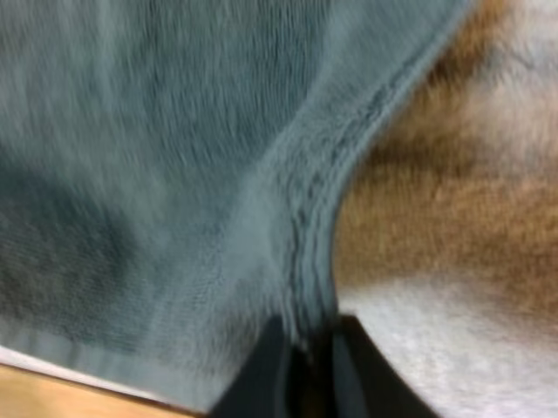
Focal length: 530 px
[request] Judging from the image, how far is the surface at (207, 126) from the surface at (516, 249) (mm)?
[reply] Approximately 98 mm.
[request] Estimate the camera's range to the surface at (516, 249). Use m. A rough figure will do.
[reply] Approximately 0.15 m.
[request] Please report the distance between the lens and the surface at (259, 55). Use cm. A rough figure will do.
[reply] Approximately 15 cm.
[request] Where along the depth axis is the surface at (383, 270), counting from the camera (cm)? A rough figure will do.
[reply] Approximately 15 cm.
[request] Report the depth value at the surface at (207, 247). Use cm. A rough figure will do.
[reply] Approximately 18 cm.
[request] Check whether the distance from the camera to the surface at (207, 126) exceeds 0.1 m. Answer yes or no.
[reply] Yes.
